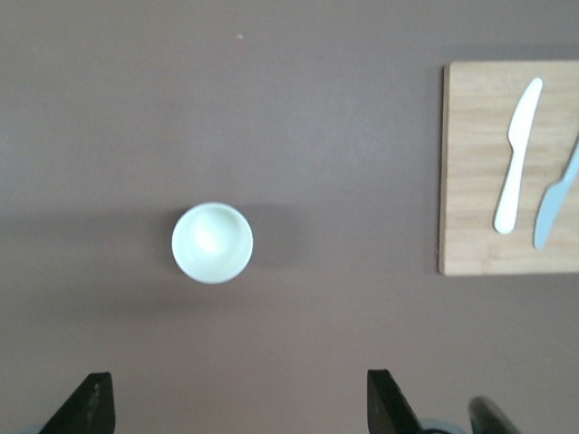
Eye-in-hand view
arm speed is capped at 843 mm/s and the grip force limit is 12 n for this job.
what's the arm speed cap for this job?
843 mm/s
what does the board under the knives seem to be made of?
light-colored wood
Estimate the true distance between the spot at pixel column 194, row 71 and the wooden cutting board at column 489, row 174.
It's about 0.347 metres.
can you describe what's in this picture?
a small round white dish sits on a plain grey-brown surface, with a white knife and a light blue knife on a board at the right and dark gripper parts along the bottom edge.
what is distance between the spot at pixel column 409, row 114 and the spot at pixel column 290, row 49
The distance is about 0.152 metres.
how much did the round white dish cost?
i can't tell its price from a photo.
